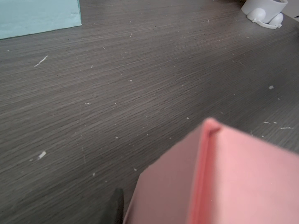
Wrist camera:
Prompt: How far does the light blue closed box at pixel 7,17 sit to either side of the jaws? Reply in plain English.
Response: I need to move sideways to line up with the light blue closed box at pixel 7,17, and the move is 6 inches left.

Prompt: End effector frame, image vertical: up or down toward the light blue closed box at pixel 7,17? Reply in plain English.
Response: For pointing at the light blue closed box at pixel 7,17, the required shift in the wrist image is up.

